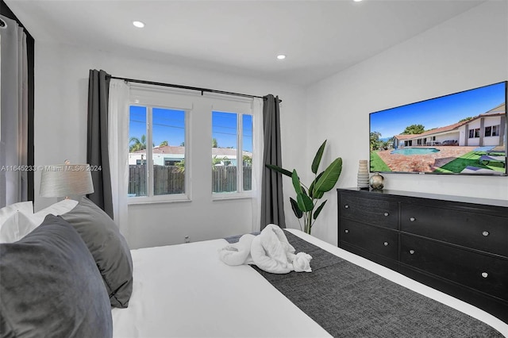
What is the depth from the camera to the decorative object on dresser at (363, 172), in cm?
304.9
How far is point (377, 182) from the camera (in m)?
2.861
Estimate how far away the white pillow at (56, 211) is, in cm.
137.0
